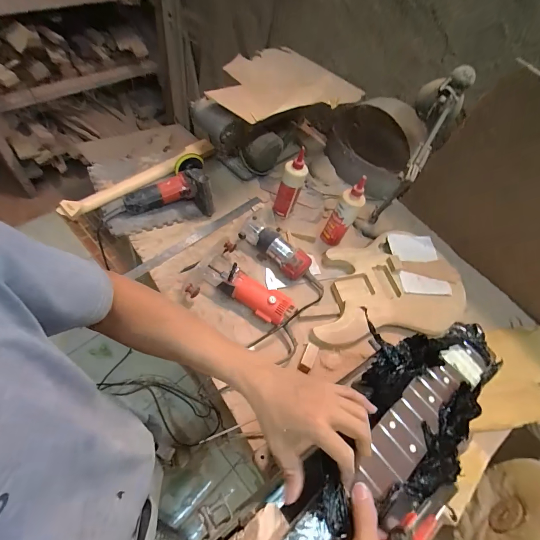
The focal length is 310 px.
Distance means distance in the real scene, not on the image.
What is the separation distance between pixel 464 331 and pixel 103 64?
1.787 metres

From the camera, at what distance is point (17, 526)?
19.5cm

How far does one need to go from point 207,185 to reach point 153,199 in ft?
0.508

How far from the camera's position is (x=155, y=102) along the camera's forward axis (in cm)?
183.2

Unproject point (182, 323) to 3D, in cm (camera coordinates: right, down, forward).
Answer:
(-11.4, 6.9, 39.2)

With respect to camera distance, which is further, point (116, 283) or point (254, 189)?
point (254, 189)

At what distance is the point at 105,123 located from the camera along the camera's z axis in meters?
1.508

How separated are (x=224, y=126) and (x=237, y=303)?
0.457 metres

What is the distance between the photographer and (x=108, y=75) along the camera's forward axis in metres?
1.256

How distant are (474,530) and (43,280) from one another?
94.0cm

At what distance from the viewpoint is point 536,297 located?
1.048 metres

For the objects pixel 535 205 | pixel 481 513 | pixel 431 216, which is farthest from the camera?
pixel 431 216

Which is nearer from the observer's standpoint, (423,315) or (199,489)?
(423,315)

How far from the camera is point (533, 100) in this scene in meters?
0.764

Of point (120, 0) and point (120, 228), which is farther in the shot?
point (120, 0)

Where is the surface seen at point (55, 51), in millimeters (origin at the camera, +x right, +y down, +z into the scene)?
(-874, -887, 1197)

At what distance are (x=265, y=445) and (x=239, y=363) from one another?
34.1 centimetres

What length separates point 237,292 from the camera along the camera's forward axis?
30.57 inches

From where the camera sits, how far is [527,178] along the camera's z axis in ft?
2.959

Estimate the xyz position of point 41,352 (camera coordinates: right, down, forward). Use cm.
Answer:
(-18.8, 6.8, 24.3)

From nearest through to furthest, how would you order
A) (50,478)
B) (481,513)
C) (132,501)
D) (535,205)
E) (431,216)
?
(50,478), (132,501), (481,513), (535,205), (431,216)

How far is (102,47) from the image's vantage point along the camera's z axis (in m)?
1.343

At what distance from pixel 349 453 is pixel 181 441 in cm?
108.7
